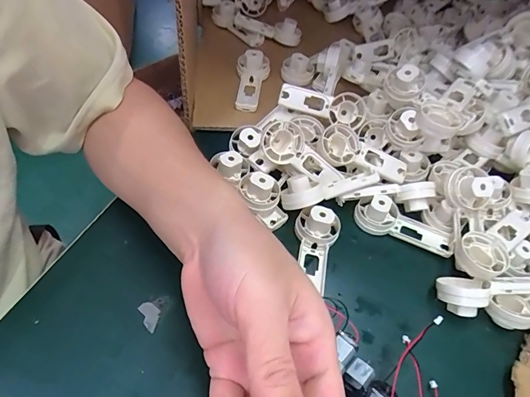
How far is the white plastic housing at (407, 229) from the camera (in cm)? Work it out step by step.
Edge pixels: (354, 210), (451, 241)
Real span ≈ 9.5 cm
Span in pixels = sqrt((451 - 354)^2 + (241 - 210)^2) = 102 px
Focal length ≈ 370 px
Depth = focal length * real span / span in pixels = 370 * 9.5 / 102 = 34.5 cm
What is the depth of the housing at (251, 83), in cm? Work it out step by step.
Edge pixels: (254, 49), (251, 112)
Real span ≈ 7.3 cm
Span in pixels = sqrt((254 - 251)^2 + (112 - 49)^2) = 63 px
Depth = focal length * real span / span in pixels = 370 * 7.3 / 63 = 42.9 cm
